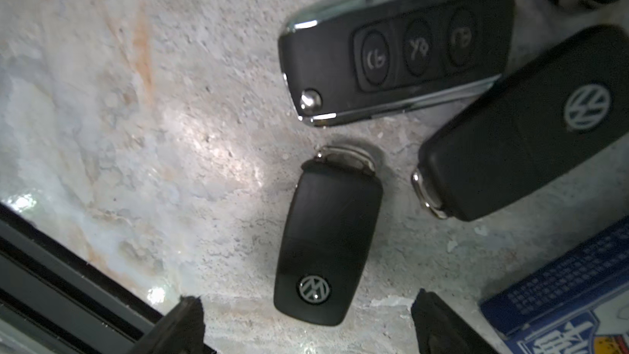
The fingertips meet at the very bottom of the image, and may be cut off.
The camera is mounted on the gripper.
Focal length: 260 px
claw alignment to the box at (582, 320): Right 102 mm, up 7 mm
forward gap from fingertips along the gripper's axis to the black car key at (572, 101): 27 mm
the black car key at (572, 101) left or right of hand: Right
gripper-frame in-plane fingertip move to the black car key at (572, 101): Right 87 mm, up 76 mm
